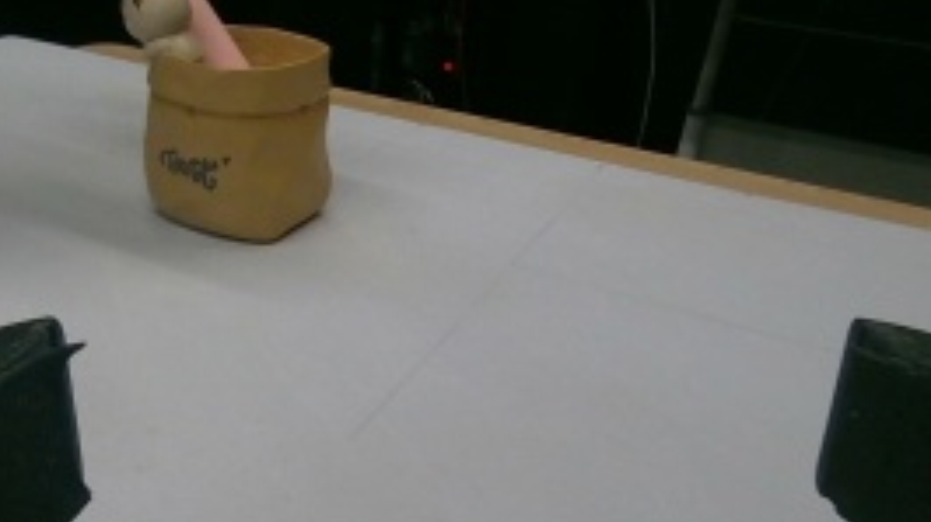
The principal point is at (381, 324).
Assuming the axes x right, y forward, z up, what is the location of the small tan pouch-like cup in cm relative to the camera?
[-5.9, 31.5, 6.3]

